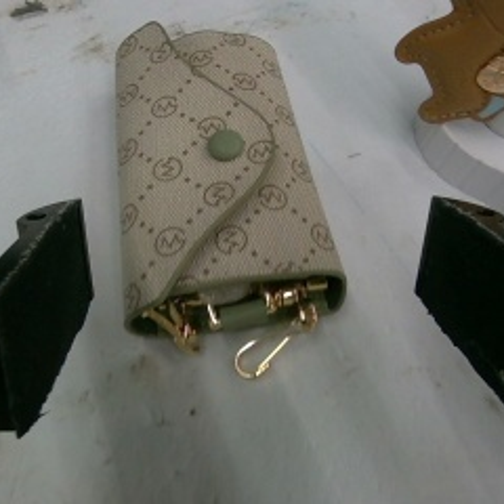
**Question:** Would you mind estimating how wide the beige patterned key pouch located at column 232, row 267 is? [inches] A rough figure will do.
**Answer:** 2 inches.

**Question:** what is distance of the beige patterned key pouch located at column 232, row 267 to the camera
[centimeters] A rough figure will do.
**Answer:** 12 centimeters.

